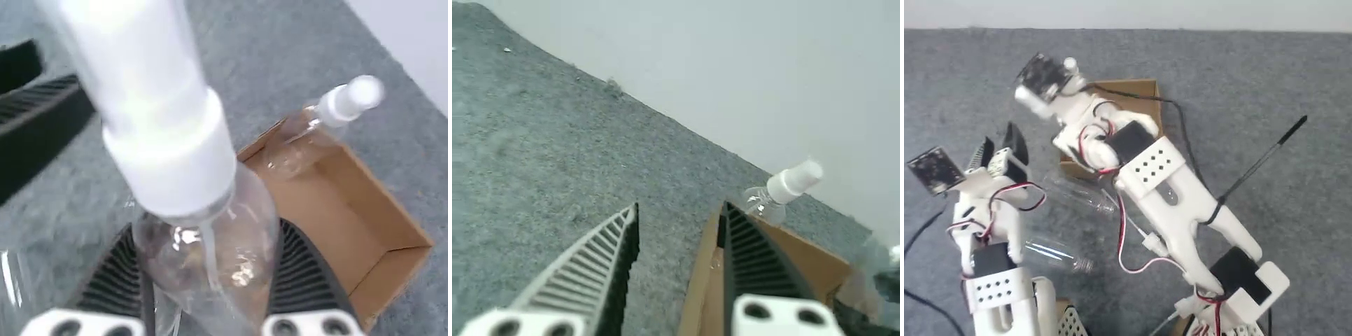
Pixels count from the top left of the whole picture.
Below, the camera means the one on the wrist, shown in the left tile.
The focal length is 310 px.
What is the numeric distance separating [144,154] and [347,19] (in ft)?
1.397

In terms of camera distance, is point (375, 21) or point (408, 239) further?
point (375, 21)

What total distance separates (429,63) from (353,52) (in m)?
0.086

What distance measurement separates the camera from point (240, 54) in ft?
1.183

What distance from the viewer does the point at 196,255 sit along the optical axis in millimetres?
91

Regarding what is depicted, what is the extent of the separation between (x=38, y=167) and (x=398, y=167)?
337 millimetres

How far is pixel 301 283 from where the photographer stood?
90mm

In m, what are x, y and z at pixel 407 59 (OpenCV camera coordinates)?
(0.206, -0.128, 0.369)

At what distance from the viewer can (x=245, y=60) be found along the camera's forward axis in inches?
14.13

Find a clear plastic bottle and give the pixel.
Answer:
(203, 280)

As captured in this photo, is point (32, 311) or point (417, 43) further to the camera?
point (417, 43)

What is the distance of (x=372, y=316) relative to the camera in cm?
24.5

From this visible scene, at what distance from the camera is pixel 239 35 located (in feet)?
1.209

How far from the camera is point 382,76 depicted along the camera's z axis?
0.387 meters

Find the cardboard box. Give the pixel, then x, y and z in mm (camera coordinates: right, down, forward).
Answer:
(336, 203), at (105, 35, 315)

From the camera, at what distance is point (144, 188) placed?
0.234ft

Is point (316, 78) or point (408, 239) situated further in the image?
point (316, 78)

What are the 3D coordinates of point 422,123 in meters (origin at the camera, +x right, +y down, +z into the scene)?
(0.224, -0.052, 0.372)

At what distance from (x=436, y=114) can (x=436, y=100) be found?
0.055 feet
